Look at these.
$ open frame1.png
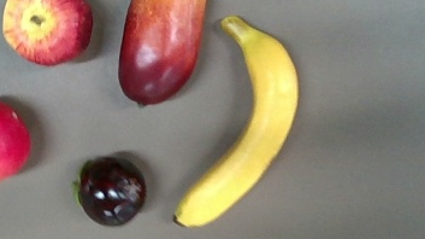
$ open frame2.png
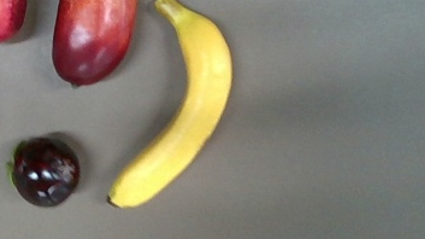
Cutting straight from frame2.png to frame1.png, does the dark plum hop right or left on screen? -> right
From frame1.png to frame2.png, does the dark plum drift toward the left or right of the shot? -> left
